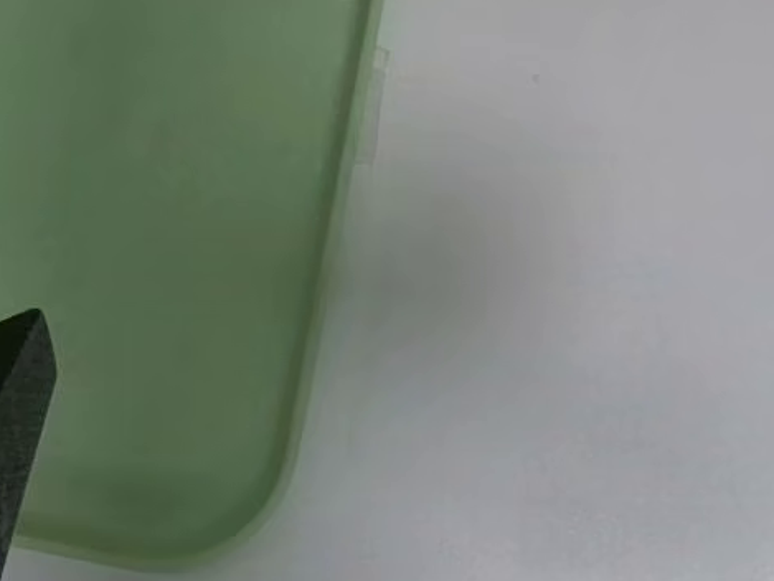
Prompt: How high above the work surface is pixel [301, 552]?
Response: It's 0 mm up.

